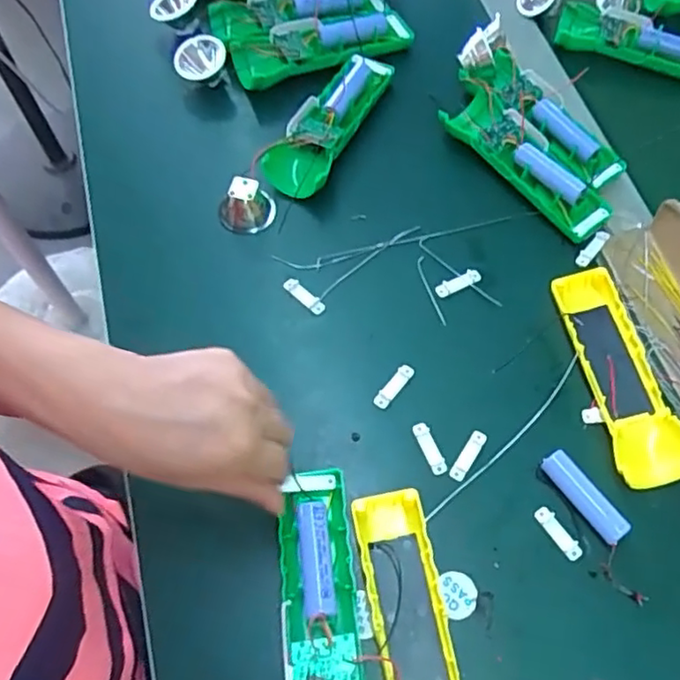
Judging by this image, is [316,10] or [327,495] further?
[316,10]

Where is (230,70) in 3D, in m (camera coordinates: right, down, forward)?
(-0.097, -0.245, 0.612)

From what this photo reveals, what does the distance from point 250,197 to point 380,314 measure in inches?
5.55

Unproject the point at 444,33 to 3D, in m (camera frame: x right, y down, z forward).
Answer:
(0.111, -0.318, 0.677)

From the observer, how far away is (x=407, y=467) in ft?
1.396

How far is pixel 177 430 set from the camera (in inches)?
12.21

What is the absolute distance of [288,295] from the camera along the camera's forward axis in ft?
1.639

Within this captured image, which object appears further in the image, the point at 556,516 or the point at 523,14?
the point at 523,14

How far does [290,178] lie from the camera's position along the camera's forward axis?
0.544m

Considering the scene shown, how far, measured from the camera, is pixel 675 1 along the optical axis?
659 mm

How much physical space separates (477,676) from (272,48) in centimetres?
54.3

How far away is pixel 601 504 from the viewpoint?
0.390 m

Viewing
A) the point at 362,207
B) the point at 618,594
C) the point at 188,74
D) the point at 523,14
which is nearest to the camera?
the point at 618,594

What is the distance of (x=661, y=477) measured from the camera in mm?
407

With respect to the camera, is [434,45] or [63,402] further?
[434,45]

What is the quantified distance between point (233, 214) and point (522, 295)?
24.0 cm

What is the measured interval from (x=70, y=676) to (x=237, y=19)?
57.2 centimetres

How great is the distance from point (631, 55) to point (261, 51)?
35.5 centimetres

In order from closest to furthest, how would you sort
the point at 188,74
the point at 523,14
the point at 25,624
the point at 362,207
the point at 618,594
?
the point at 25,624, the point at 618,594, the point at 362,207, the point at 188,74, the point at 523,14

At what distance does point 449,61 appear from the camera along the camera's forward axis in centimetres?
61.8

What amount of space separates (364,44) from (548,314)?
0.318m

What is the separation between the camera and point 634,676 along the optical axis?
35.4 cm

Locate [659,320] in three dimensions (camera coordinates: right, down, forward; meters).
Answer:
(0.242, -0.015, 0.468)
